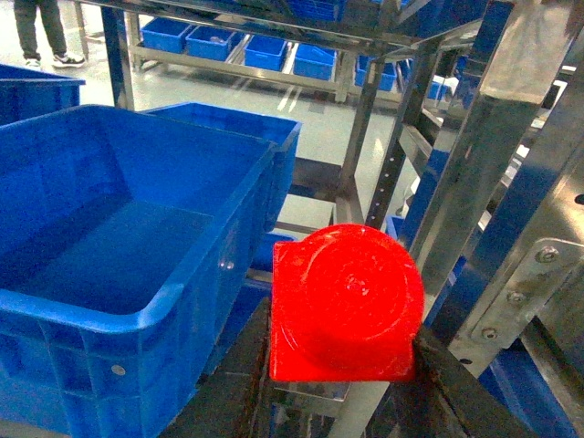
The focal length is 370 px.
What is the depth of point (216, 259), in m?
0.337
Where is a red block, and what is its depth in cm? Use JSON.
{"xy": [348, 305], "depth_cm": 7.0}
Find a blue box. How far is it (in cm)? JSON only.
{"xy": [31, 93], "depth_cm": 87.9}
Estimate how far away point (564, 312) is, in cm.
29.4
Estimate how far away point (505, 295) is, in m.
0.313
